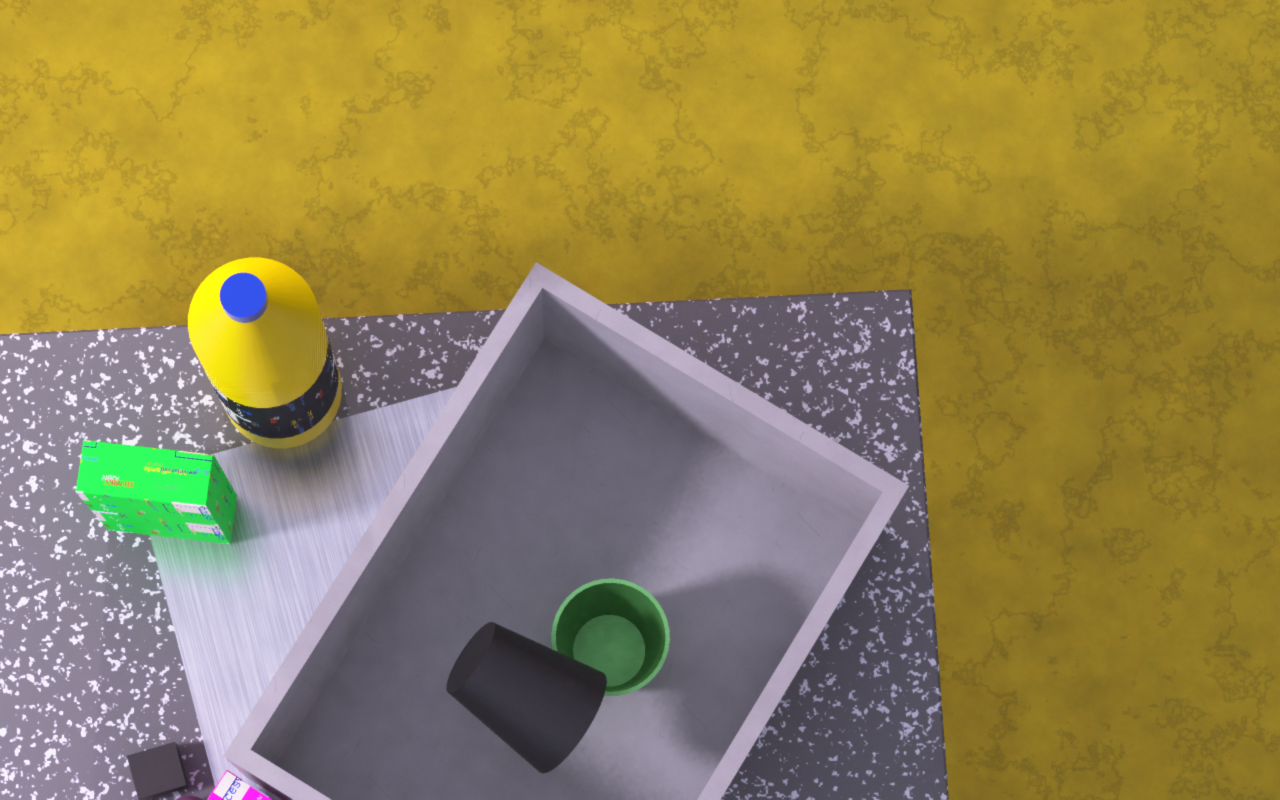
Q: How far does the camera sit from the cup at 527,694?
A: 2.28 meters.
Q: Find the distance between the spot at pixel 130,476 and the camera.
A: 2.29 meters.
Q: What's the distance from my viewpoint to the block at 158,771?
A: 2.40 meters.
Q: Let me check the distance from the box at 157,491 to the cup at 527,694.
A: 0.29 meters.
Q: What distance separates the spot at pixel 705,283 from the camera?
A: 3.31 meters.
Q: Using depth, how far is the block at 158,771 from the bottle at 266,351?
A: 0.36 meters.
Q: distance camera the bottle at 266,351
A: 2.22 meters.
